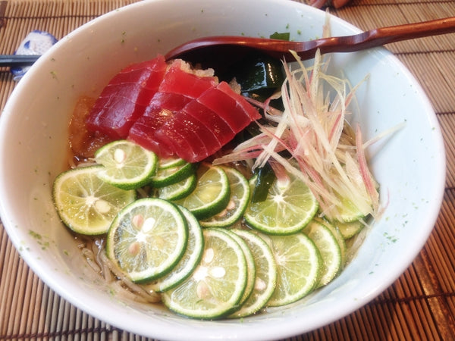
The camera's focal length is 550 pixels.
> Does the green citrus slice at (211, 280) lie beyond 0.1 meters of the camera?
Yes
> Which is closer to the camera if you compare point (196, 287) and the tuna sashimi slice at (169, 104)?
Point (196, 287)
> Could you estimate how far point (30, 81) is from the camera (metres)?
0.251 meters
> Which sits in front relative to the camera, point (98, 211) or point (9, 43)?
Point (98, 211)
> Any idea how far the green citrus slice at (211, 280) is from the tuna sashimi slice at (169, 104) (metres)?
0.091 meters
